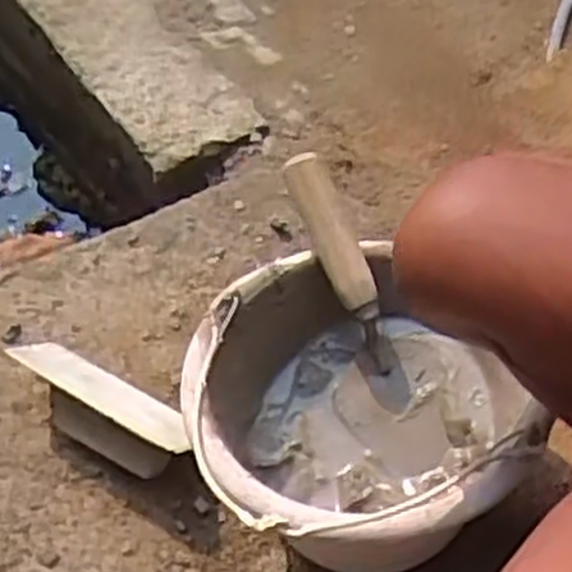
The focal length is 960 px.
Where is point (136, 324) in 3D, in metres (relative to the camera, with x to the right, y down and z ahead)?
(-0.131, 0.034, 0.859)

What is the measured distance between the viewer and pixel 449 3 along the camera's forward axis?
1.166 metres

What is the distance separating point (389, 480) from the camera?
2.275 ft

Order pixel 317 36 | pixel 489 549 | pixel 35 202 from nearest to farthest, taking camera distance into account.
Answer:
1. pixel 489 549
2. pixel 317 36
3. pixel 35 202

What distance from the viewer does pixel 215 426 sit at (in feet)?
2.087

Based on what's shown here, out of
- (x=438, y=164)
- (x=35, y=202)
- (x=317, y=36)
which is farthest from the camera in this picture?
(x=35, y=202)

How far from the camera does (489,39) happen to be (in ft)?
3.726

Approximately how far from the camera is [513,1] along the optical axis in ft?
3.833

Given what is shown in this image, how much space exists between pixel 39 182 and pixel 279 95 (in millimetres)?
532

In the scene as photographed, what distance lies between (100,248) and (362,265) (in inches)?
12.30

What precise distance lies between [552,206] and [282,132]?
57.2 cm

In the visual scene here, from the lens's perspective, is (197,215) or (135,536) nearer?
(135,536)

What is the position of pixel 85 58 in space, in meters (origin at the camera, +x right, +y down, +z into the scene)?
(-0.220, -0.251, 1.088)

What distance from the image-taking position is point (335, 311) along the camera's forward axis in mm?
736

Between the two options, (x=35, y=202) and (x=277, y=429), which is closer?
(x=277, y=429)

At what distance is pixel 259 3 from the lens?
1194 mm

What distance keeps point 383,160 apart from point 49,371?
44.2cm

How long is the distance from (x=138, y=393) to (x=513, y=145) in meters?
0.483

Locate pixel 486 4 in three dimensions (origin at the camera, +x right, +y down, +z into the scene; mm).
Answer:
(244, -342, 1163)

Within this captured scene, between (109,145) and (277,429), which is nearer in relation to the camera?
(277,429)

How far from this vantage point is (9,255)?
141.7 cm

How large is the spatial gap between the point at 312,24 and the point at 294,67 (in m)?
0.089

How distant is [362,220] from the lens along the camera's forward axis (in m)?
0.960
